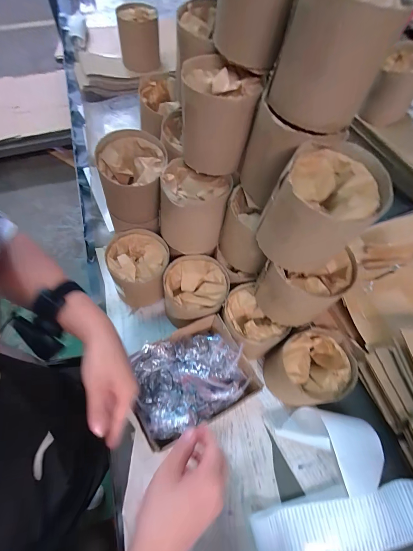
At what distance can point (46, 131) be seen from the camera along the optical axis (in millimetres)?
1675

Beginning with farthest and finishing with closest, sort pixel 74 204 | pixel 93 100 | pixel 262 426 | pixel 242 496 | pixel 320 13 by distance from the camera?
pixel 74 204, pixel 93 100, pixel 262 426, pixel 242 496, pixel 320 13

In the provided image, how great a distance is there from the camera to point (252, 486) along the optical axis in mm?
412

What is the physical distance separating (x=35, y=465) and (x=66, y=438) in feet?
0.211

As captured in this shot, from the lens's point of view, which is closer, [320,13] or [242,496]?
[320,13]

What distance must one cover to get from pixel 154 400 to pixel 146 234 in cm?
30.8

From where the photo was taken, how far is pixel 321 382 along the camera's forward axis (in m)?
0.434

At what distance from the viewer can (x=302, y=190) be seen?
329 mm

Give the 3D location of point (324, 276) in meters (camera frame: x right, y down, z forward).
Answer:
(0.176, 0.007, 0.423)

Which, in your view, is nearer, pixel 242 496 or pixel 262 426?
pixel 242 496

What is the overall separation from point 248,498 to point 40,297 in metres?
0.445

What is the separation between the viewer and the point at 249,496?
0.402 metres

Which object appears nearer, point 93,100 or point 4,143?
point 93,100

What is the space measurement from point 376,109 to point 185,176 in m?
0.569

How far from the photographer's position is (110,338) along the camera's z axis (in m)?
0.321

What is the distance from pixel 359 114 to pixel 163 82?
20.22 inches

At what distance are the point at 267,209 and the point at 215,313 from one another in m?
0.193

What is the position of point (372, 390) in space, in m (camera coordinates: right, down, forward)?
(0.301, 0.214, 0.487)

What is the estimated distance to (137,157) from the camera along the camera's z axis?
1.641 ft

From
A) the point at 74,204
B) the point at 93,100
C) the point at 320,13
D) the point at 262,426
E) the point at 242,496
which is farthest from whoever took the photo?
the point at 74,204

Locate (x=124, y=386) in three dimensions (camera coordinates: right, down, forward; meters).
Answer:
(-0.106, 0.144, 0.321)

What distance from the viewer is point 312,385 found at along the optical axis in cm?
43.6

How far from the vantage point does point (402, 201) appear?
749 mm
